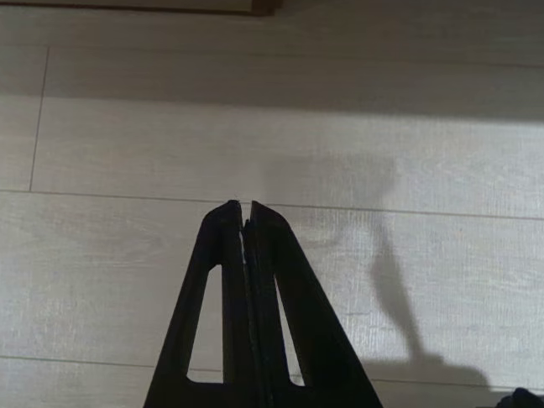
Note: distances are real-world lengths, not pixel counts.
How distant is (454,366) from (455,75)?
0.354m

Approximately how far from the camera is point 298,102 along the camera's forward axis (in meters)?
0.697

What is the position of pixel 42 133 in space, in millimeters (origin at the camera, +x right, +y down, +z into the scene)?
(-284, -89, 652)

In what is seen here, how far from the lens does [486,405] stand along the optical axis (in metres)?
0.628

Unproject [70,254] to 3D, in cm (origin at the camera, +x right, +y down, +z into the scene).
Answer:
(-23.7, 5.9, 61.8)

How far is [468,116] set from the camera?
714 mm

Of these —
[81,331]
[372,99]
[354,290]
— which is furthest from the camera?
[372,99]

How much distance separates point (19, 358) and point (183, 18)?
467mm

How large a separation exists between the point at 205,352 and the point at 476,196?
37.1 cm

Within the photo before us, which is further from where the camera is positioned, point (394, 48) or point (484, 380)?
point (394, 48)

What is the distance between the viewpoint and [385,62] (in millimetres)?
721

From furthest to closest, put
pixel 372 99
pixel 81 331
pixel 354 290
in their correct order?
pixel 372 99
pixel 354 290
pixel 81 331

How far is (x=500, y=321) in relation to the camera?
2.148 feet

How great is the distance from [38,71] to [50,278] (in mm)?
266

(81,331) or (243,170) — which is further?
(243,170)

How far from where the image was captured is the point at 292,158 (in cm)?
67.8

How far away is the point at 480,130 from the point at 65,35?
1.744 ft

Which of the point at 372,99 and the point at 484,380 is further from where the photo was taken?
the point at 372,99

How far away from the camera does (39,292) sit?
60.3 cm

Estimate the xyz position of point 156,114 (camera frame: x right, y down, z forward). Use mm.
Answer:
(-144, -111, 674)

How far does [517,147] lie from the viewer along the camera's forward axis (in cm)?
71.1

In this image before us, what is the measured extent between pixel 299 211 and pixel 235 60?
0.209 metres

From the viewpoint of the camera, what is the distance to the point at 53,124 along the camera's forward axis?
656mm
